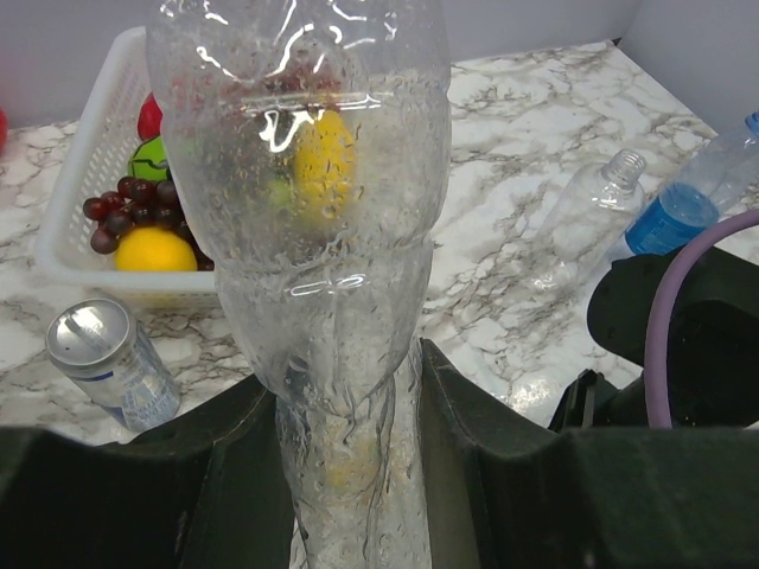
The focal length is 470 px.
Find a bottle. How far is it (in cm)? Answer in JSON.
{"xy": [601, 200], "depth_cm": 40.7}
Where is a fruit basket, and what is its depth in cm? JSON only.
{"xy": [107, 139], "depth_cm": 44.2}
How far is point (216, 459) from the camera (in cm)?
6.5
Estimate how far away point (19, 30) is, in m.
0.478
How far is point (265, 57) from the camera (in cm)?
7.4
